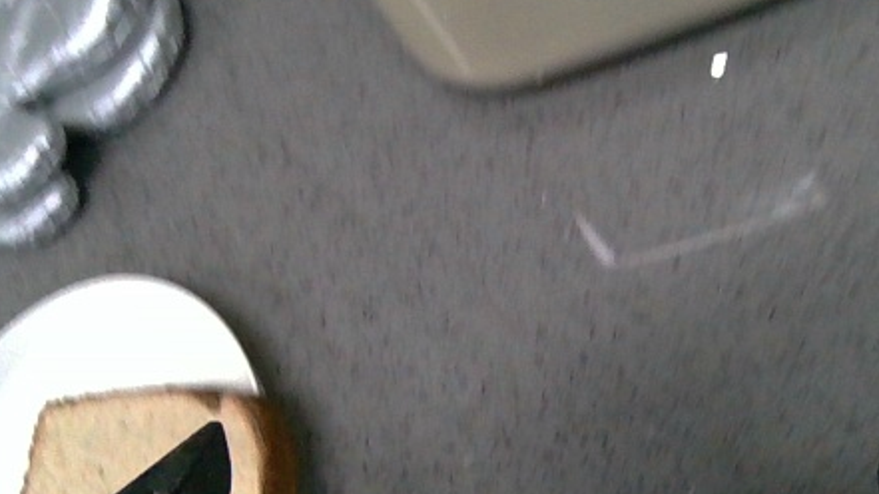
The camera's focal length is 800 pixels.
What is the separation between the fingertips and the bread located at <94, 441>? In cm, please. Format: JSON -> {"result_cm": 26.0}
